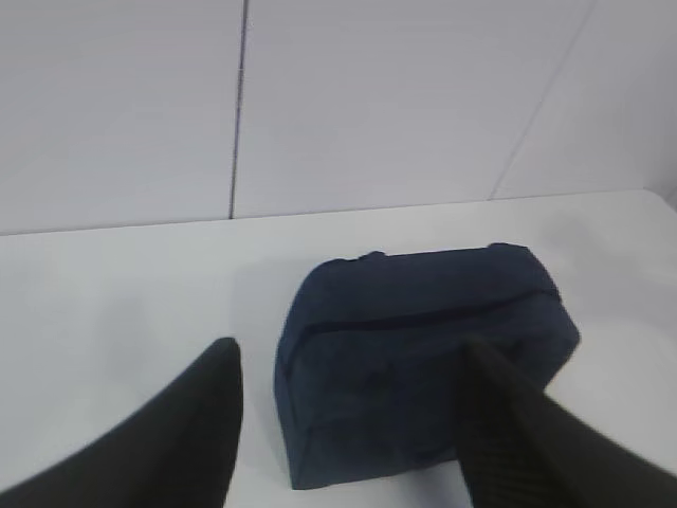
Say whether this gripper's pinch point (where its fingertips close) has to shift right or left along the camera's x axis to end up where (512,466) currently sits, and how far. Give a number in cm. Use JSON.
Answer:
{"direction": "right", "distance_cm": 2.5}

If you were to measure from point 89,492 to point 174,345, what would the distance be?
1.350ft

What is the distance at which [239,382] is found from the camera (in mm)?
115

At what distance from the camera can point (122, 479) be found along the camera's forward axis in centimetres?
6.6

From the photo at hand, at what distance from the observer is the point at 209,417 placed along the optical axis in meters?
0.093

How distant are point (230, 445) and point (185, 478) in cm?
2.8

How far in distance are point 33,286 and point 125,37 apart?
234mm

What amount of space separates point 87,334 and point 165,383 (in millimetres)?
83

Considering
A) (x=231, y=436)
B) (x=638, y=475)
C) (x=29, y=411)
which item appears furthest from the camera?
(x=29, y=411)

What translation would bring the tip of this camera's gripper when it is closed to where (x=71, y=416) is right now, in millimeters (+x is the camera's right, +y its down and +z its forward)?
(-202, 98, 272)

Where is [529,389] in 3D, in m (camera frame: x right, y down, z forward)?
(0.034, 0.027, 0.093)

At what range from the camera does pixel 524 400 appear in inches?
3.49

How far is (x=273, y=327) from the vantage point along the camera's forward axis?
49.0 centimetres

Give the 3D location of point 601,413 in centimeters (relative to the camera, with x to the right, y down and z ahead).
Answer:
(25.2, 16.9, 50.4)

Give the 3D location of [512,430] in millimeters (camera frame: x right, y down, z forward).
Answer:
(28, 31, 84)

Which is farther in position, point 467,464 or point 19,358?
point 19,358

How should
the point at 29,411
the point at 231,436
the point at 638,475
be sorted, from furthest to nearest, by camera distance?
the point at 29,411 → the point at 231,436 → the point at 638,475

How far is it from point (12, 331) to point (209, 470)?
42.1 centimetres

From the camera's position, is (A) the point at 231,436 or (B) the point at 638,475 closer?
(B) the point at 638,475

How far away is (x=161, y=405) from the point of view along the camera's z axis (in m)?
0.087

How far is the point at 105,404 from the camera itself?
40.3 centimetres

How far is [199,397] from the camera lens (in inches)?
3.50

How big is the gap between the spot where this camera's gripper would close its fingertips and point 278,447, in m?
0.318

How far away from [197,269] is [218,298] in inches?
1.72

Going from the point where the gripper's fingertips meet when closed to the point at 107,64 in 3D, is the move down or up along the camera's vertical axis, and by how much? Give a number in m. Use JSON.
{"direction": "up", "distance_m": 0.177}

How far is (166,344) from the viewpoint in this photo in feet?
1.486
